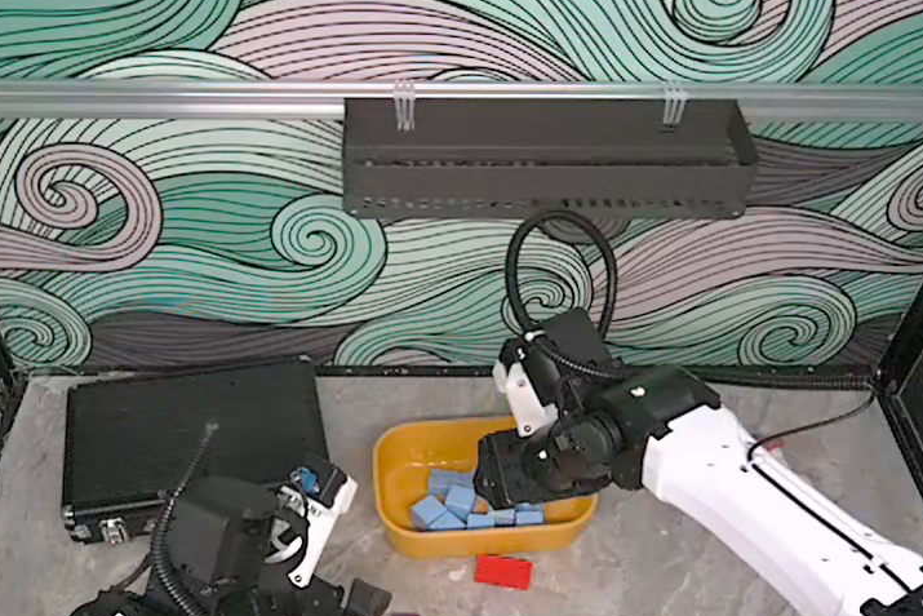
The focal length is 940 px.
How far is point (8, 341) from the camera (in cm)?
124.6
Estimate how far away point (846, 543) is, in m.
0.54
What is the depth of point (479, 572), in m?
1.03
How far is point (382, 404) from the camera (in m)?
1.21
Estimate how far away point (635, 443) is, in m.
0.63
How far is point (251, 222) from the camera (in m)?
1.11
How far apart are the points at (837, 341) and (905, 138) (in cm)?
30.2
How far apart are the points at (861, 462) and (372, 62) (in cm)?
74.7
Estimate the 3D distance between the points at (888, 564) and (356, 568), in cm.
61.6
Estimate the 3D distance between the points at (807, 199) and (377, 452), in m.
0.58
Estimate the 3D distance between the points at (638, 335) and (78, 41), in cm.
74.9
